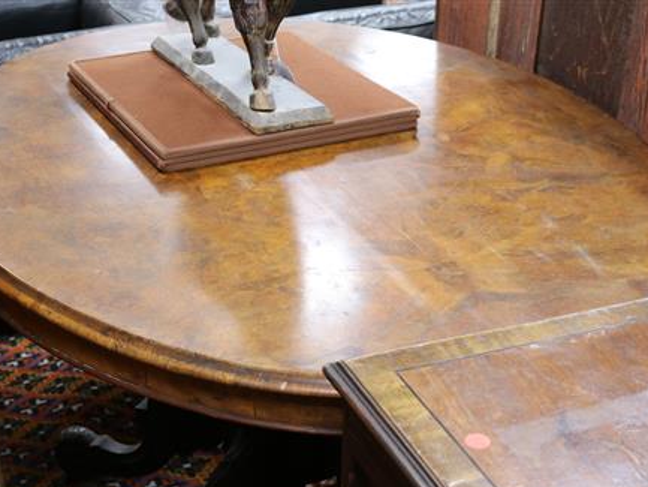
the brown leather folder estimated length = 48 cm.
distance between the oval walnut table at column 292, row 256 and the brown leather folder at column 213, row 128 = 34 cm.
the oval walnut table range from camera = 208 cm.
